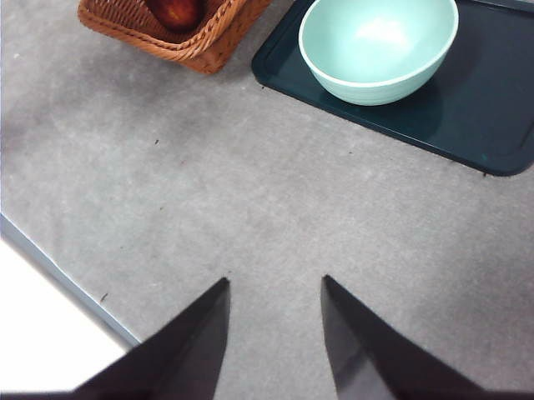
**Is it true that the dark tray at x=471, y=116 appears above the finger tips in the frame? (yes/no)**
Yes

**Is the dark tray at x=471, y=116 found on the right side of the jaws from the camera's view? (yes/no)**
Yes

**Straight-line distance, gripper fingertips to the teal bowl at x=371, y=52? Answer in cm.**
29.5 cm

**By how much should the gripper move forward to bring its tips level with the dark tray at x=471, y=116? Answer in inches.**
8.0 in

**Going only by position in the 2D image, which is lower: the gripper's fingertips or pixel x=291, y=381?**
Pixel x=291, y=381

